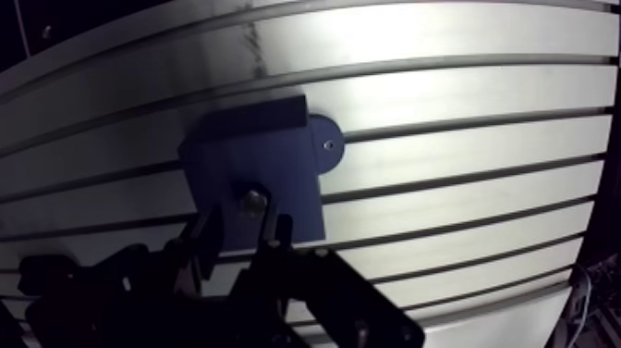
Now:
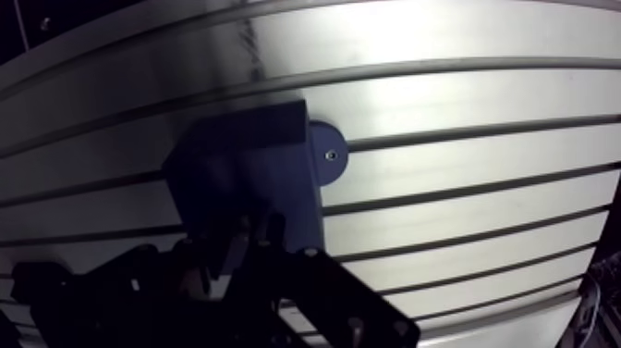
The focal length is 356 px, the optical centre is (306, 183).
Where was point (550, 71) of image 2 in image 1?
[530, 67]
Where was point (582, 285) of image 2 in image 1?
[572, 276]
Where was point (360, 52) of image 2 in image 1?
[354, 51]
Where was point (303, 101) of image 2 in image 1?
[303, 96]
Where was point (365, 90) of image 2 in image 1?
[359, 86]
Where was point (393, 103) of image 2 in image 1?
[384, 97]
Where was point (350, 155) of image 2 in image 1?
[346, 146]
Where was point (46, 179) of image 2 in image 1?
[57, 172]
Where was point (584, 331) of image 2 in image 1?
[577, 322]
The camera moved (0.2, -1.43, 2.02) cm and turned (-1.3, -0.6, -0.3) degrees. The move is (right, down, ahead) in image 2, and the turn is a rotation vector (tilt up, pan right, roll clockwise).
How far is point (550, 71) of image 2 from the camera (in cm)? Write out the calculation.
Match in image 1: (530, 67)
Lens distortion: too large to triangulate
Depth by eye ≈ 20.7 cm
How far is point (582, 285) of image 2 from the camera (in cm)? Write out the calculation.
Match in image 1: (572, 276)
Lens distortion: too large to triangulate
Depth by eye ≈ 32.7 cm
